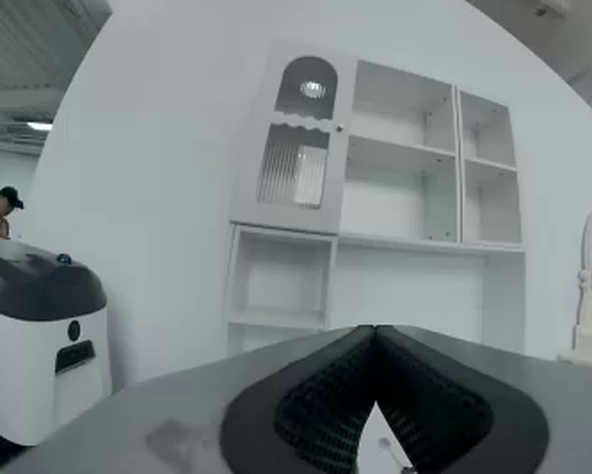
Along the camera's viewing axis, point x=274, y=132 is 75.1 cm out.
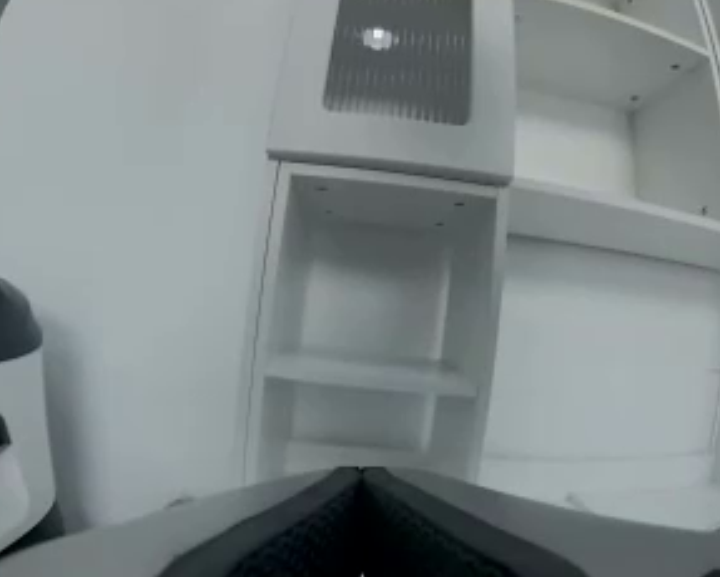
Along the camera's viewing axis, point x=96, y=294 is 69.7 cm out.
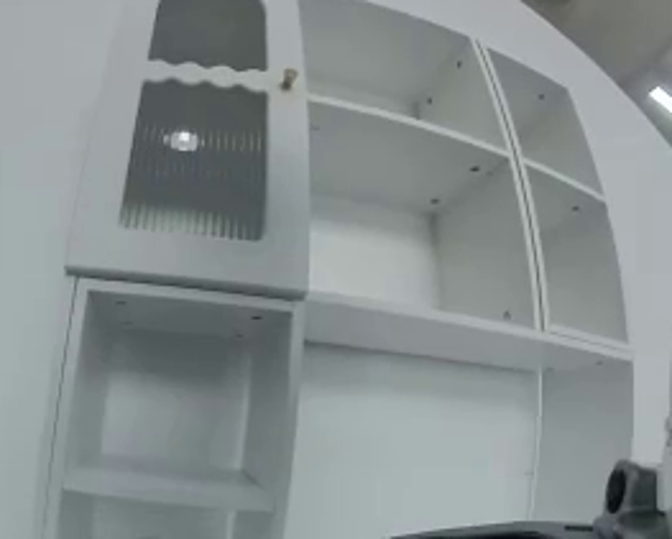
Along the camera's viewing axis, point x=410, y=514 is 70.8 cm out.
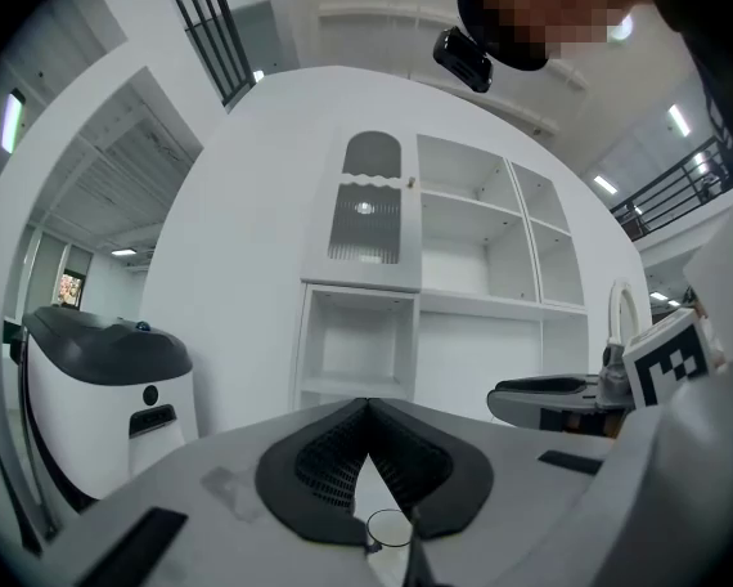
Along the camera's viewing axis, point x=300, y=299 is 45.3 cm out.
